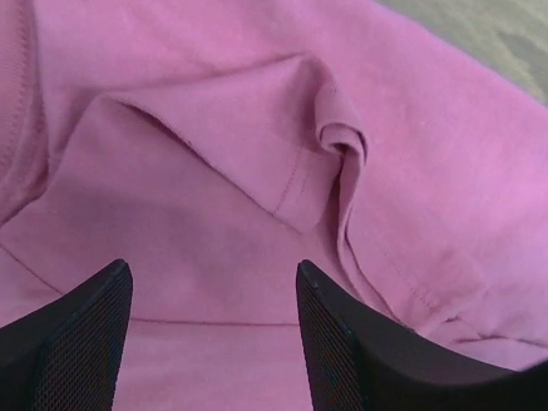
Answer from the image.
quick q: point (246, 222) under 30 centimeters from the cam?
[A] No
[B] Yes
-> B
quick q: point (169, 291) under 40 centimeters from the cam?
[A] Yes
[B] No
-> A
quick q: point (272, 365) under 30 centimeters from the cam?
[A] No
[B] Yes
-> B
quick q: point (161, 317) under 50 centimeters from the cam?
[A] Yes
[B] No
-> A
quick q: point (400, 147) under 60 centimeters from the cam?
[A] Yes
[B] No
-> A
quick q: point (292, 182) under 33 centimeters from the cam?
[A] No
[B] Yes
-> B
